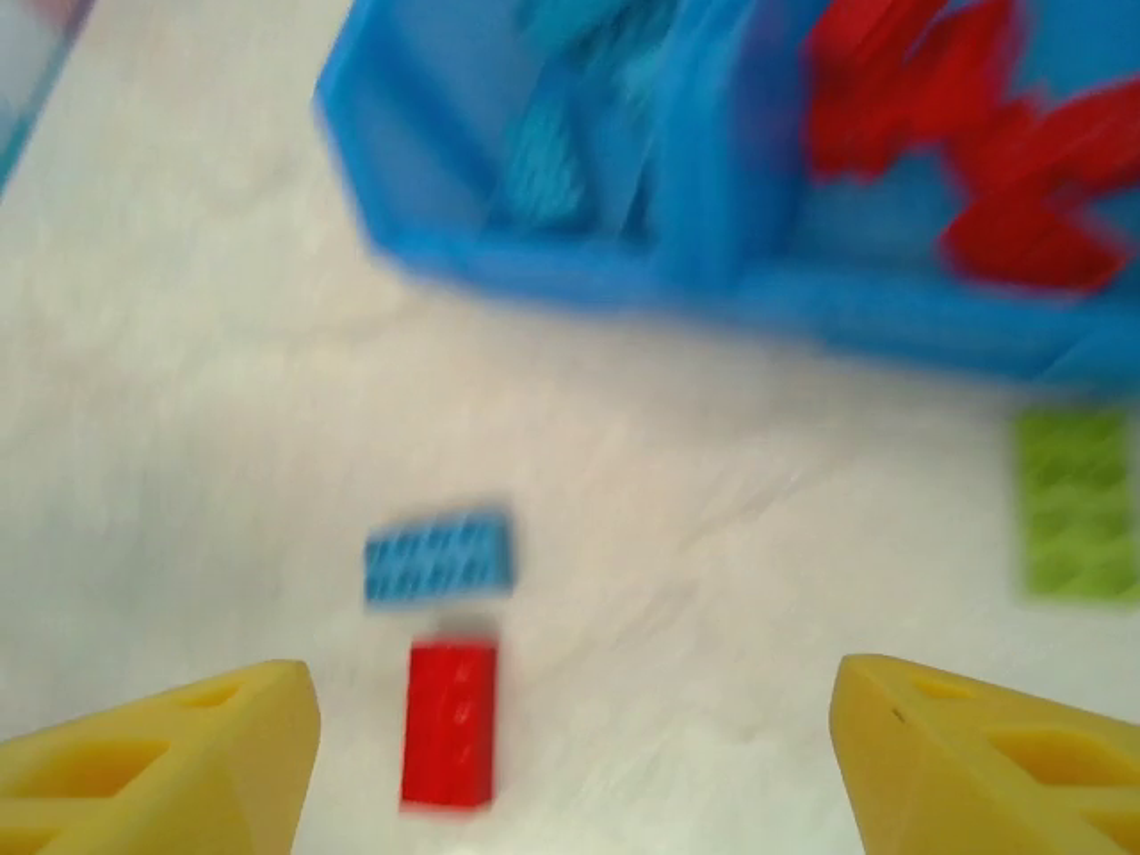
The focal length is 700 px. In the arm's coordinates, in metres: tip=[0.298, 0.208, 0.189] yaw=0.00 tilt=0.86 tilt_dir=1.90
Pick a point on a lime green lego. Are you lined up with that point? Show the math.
Lime green lego: at (1071, 449)
Going straight down, the gripper lands at: (748, 682)
Offset right in the picture: about 0.112 m
Offset up in the picture: about 0.071 m
Picture right, in the arm's axes = (cos(yaw), sin(yaw)) = (cos(0.00), sin(0.00)) = (1.000, 0.000)
Picture up, in the arm's axes = (-sin(yaw), cos(yaw)) = (0.000, 1.000)
Move = offset right * picture right + offset up * picture up = 0.112 * (1.000, 0.000) + 0.071 * (0.000, 1.000) = (0.112, 0.071) m
Target = tip + move = (0.298, 0.208) + (0.112, 0.071) = (0.410, 0.279) m
Distance to move = sqrt(0.112^2 + 0.071^2) = 0.133 m
Lined up (within 0.02 m)? 0.133 >= 0.02, so no
